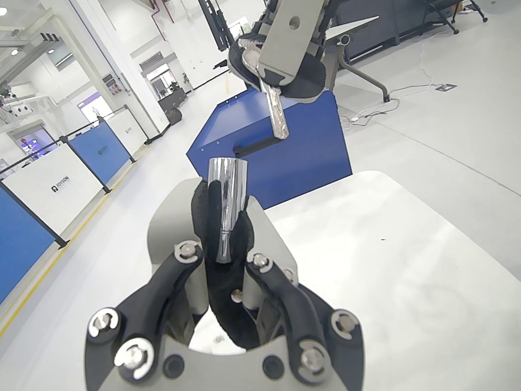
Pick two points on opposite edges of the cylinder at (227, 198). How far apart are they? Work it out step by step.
Real size ≈ 5.0 cm
Endpoints: (227, 157), (227, 262)
Apparent size = 262 - 157 = 105 px
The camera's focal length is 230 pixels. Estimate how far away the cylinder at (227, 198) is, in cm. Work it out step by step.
Distance = focal length × real size / apparent size = 230 × 5.0 / 105 = 11.0 cm
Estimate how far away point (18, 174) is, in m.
2.905
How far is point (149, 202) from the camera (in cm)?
292.4
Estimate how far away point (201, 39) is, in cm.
639.6
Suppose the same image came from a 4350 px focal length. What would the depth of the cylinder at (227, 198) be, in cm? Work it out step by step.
Distance = focal length × real size / apparent size = 4350 × 5.0 / 105 = 207.1 cm
